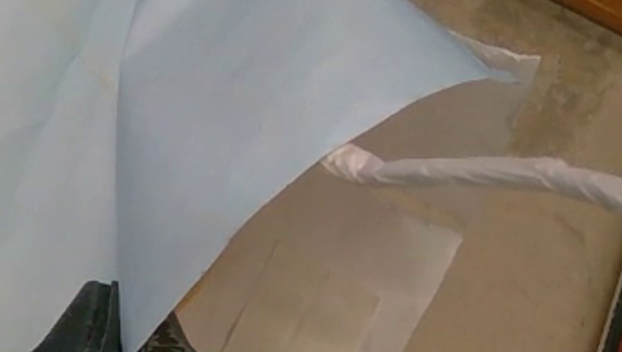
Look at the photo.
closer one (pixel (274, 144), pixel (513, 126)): pixel (274, 144)
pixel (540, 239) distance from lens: 37cm
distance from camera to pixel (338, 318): 34cm
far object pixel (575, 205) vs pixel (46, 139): pixel (575, 205)
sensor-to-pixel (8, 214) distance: 23cm
